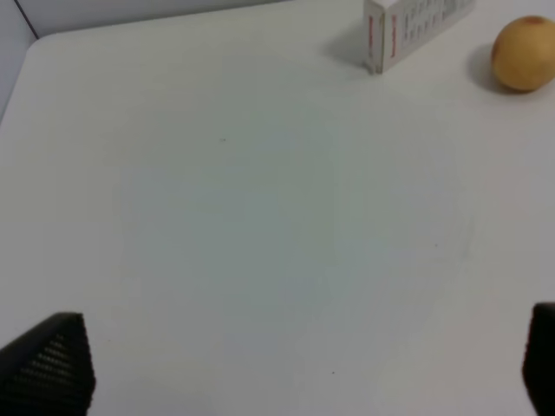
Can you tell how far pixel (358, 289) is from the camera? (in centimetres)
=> 37.8 cm
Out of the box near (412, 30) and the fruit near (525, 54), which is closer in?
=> the fruit
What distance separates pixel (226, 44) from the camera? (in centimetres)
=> 59.9 cm
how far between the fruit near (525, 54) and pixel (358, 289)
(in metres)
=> 0.259 m
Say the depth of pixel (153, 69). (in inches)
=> 23.0 in
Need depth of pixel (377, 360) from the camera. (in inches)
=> 13.5 in
